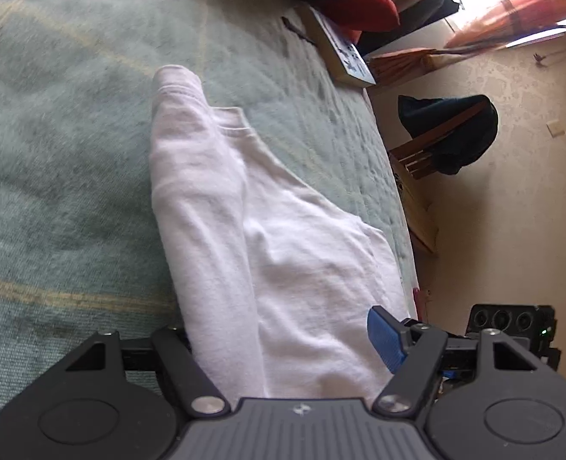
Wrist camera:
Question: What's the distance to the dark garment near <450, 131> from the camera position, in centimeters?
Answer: Approximately 110.4 centimetres.

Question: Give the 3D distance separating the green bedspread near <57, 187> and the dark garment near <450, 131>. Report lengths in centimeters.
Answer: ~130.2 centimetres

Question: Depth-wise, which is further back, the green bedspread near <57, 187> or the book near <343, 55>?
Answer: The book lies farther out.

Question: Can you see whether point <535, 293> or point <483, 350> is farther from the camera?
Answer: Point <535, 293>, it's more distant.

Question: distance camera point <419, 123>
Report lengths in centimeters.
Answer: About 115.0 centimetres.

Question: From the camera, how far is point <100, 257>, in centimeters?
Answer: It's 13.2 centimetres away.

